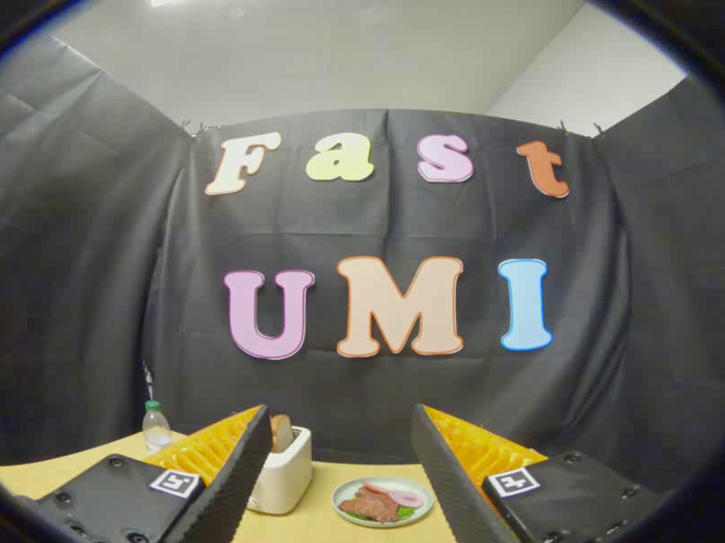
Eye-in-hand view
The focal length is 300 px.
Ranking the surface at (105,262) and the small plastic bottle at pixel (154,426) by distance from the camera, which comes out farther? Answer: The surface at (105,262)
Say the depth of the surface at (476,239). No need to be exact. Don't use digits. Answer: Eighty centimetres
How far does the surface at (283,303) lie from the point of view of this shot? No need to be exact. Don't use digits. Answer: Eighty-one centimetres
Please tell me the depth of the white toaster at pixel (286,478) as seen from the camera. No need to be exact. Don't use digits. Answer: Thirty-six centimetres
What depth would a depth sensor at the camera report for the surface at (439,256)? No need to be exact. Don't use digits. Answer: Eighty centimetres
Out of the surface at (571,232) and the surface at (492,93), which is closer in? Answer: The surface at (571,232)
